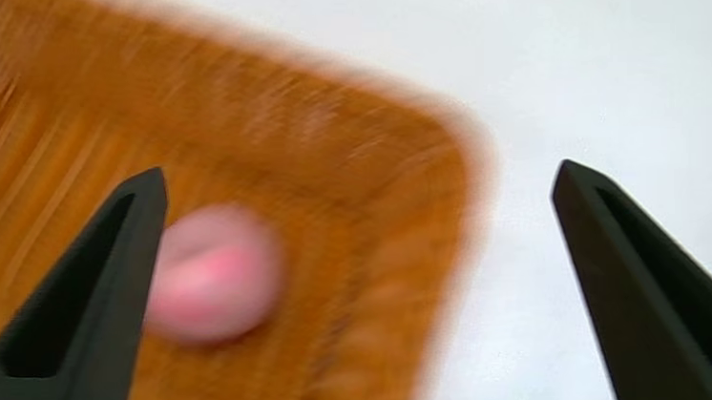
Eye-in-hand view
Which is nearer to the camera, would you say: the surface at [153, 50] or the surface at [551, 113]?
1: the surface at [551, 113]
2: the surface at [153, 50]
2
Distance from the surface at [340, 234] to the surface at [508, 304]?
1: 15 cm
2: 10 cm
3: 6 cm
2
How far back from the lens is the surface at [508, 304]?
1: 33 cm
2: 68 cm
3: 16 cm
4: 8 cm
1
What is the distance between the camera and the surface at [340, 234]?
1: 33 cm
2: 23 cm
1
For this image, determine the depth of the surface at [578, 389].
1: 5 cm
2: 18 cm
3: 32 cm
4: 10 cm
3
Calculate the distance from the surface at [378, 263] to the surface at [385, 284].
2 cm
